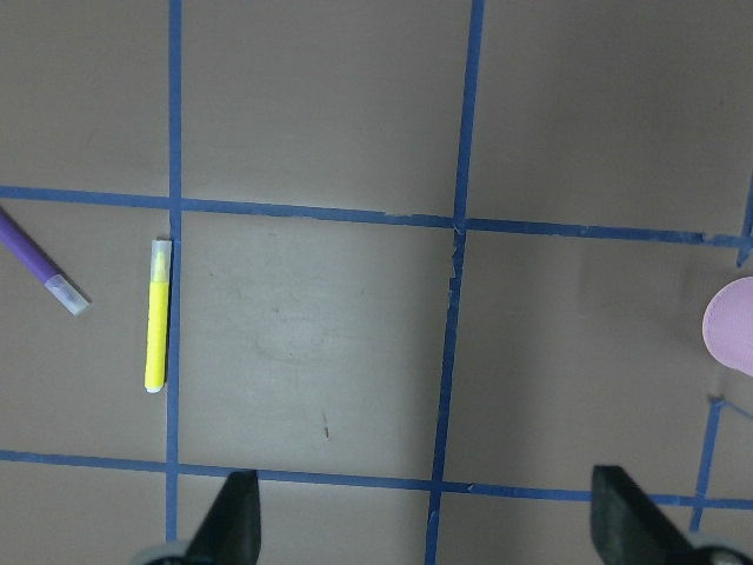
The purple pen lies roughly 17.7 in from the fingertips.
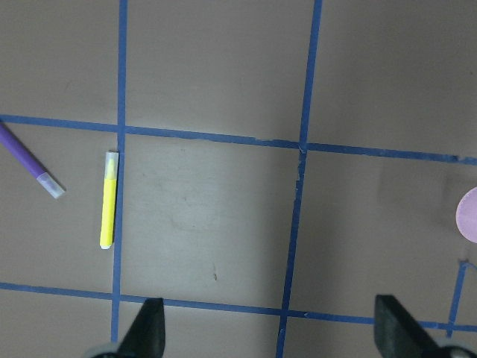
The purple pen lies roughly 17.5 in from the fingertips.
